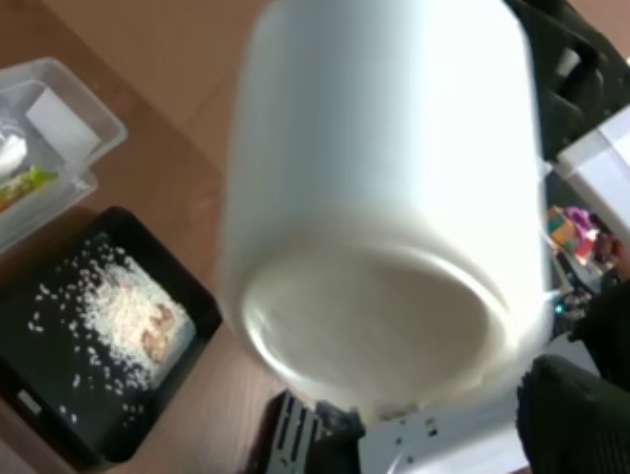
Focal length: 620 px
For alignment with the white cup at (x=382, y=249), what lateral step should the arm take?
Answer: Right 2.8 cm
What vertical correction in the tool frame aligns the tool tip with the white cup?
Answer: Up 0.8 cm
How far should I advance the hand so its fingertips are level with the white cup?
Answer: 2.4 cm
